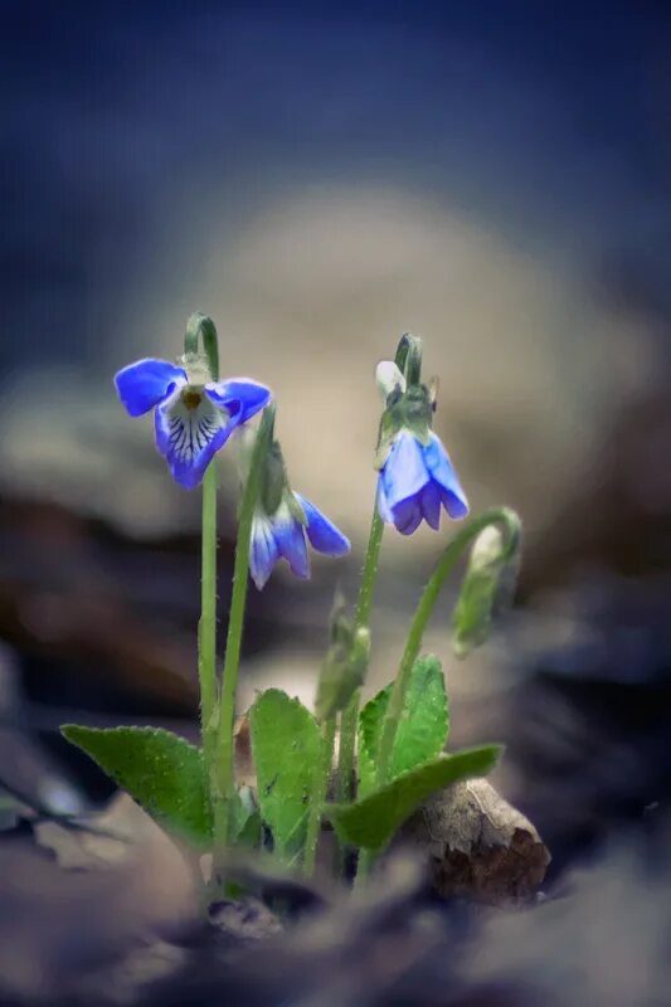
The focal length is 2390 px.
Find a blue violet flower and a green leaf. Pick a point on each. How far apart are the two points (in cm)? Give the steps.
Blue violet flower: pixel (413, 460), depth ≈ 28.8 cm
Green leaf: pixel (405, 797), depth ≈ 28.4 cm
Difference in the image plane ≈ 4.0 cm
Depth difference = 28.8 − 28.4 = 0.4 cm
Distance = √(difference in the image plane² + depth difference²) = √(4.0² + 0.4²) = 4.0 cm
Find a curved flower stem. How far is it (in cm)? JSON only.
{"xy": [236, 638], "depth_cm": 29.0}
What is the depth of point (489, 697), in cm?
36.7
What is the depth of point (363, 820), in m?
0.286
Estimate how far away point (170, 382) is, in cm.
29.5
